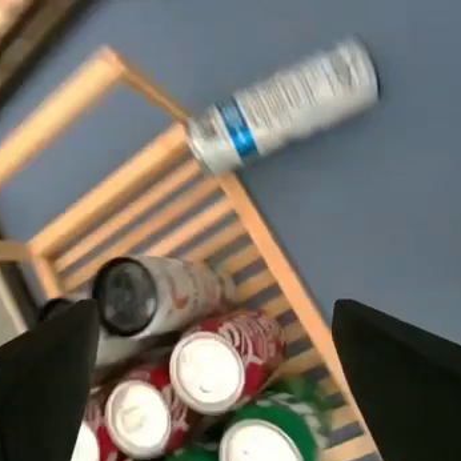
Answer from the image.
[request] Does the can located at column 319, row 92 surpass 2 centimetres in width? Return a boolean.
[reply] True
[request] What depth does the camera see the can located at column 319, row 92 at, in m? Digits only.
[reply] 0.34
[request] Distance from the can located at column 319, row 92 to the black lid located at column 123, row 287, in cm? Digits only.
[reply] 21
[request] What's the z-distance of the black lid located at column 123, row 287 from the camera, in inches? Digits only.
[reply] 11
